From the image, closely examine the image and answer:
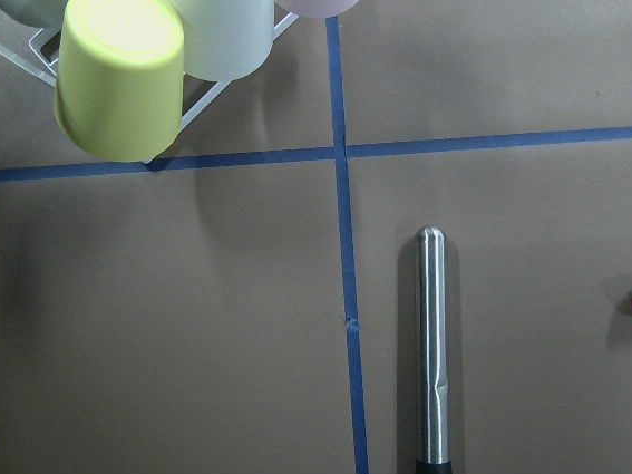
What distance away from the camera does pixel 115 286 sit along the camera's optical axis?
408 millimetres

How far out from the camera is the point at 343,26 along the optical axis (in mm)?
413

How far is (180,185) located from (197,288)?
82 mm

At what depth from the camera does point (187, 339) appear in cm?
40.4

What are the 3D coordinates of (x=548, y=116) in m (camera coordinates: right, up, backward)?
(0.182, 0.094, -0.403)

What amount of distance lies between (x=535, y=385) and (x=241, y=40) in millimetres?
323

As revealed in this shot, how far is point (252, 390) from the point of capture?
15.74 inches

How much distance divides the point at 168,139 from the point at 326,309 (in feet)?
0.56

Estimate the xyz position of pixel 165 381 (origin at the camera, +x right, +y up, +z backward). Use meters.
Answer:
(-0.116, -0.112, -0.402)

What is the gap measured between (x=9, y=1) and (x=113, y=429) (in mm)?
305

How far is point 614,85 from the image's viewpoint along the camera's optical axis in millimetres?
403

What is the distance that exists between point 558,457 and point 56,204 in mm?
436

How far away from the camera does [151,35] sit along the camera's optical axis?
265 millimetres

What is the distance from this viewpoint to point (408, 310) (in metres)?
0.40

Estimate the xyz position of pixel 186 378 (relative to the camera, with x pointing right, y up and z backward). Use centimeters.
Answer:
(-10.0, -11.0, -40.2)

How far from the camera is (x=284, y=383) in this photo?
0.40 m

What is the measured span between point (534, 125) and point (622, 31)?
10.3 cm

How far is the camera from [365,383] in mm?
397
